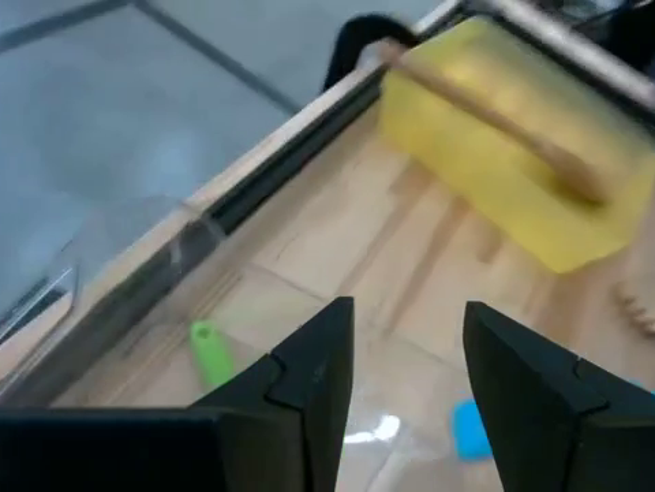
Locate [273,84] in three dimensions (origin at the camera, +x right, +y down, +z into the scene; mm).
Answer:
(-197, -604, 1682)

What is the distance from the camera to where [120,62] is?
1.56 m

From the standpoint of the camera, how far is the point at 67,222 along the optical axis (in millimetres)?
1215

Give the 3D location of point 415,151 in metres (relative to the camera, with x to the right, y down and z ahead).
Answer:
(0.088, -0.094, 0.433)

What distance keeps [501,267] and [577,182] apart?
0.15 metres

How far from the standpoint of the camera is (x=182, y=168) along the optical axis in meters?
1.38

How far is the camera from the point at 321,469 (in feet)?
0.23

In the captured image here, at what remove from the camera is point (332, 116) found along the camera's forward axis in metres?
0.43

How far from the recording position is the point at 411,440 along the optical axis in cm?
28.9

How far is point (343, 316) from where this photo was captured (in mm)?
95

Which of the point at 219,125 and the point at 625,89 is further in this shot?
the point at 219,125

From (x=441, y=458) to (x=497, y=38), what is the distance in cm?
45.7

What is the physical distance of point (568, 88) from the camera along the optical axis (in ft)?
1.58

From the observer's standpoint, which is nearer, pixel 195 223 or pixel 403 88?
pixel 195 223

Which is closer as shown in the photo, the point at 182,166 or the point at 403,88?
the point at 403,88

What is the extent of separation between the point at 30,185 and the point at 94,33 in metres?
0.68

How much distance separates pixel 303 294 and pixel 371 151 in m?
0.17
